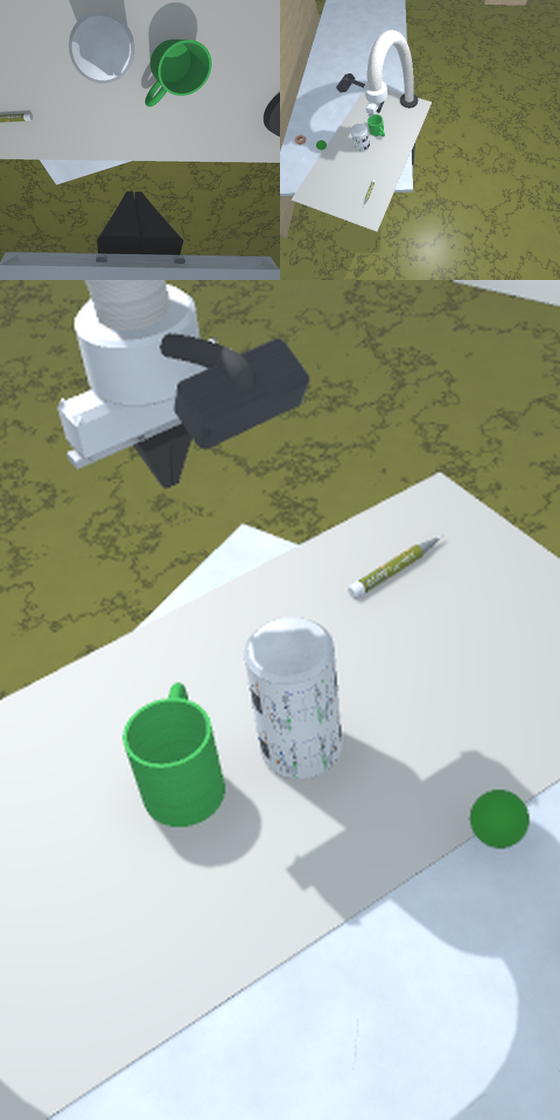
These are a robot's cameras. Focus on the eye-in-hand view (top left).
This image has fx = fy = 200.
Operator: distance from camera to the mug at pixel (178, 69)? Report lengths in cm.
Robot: Roughly 32.3 cm from the viewpoint.
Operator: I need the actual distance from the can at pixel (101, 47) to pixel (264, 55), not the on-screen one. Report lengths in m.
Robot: About 0.274 m.
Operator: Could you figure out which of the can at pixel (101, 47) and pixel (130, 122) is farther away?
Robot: Pixel (130, 122) is further.
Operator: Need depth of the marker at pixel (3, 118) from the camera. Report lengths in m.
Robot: That's 0.323 m.
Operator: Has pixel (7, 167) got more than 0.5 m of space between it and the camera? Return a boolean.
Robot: true
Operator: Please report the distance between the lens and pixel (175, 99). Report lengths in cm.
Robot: Pixel (175, 99) sits about 35.0 cm away.
